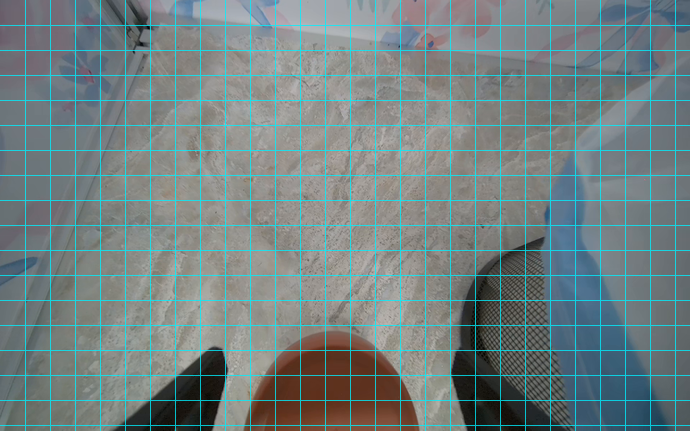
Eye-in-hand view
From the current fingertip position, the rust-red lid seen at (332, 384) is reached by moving 0.003 metres to the left, 0.026 metres down and 0.005 metres forward.
